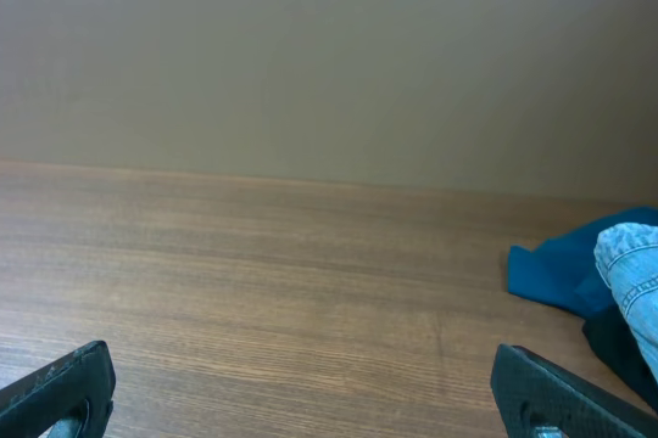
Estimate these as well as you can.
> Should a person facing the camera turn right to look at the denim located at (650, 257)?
No
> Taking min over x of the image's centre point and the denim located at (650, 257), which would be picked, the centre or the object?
The centre
